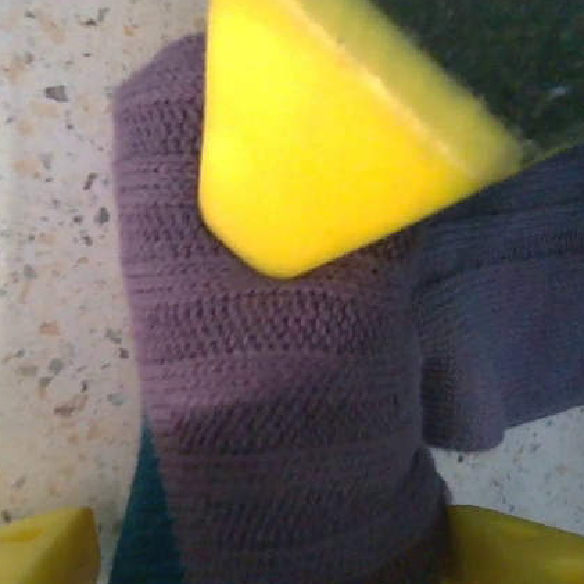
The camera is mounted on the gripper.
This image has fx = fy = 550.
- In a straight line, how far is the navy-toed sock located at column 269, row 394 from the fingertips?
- 36 millimetres
